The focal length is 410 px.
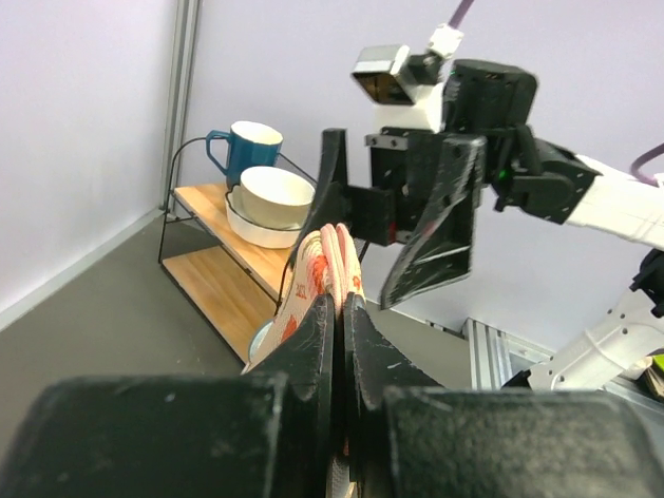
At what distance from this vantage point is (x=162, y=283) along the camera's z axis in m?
0.731

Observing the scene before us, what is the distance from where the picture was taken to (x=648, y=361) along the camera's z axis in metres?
0.896

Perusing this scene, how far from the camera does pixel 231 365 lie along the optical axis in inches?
25.09

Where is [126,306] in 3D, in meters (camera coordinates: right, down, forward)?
(-0.332, 0.093, 0.666)

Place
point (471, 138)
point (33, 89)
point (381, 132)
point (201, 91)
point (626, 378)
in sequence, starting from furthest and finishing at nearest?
point (626, 378), point (201, 91), point (33, 89), point (381, 132), point (471, 138)

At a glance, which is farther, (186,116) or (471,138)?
(186,116)

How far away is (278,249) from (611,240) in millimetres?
630

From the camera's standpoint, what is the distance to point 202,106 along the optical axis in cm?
82.7

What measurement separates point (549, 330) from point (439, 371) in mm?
313

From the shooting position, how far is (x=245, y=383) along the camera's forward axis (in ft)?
0.112

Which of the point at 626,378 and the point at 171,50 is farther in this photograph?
the point at 626,378

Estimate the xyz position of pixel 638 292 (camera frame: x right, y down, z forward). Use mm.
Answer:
(370, 53, 488)

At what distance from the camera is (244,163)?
0.667m

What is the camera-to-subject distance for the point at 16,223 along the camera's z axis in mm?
571

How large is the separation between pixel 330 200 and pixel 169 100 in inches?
24.24

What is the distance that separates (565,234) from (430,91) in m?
0.616

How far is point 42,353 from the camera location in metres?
0.559

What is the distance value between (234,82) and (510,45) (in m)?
0.490

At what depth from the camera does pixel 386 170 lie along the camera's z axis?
1.162 feet

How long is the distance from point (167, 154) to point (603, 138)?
2.713ft

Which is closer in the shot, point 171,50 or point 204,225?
point 204,225

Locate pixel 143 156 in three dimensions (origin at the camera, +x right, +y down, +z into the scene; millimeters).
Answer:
(-366, -179, 801)

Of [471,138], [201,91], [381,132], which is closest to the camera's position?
[471,138]
